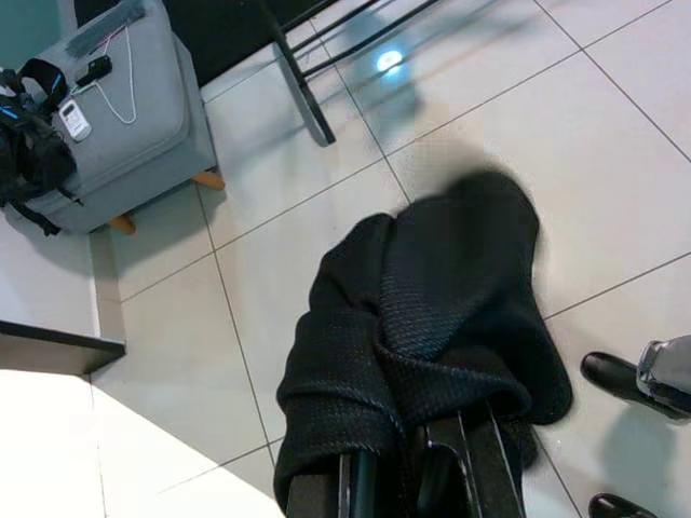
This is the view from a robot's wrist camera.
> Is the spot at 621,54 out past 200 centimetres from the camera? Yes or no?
no
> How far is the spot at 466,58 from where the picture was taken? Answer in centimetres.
119.9 centimetres
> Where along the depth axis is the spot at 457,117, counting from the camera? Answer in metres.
1.150 metres
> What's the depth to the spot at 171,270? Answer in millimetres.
1233 millimetres
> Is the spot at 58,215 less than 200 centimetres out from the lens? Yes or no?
yes
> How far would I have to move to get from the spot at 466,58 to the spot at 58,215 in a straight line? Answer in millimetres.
1123 millimetres
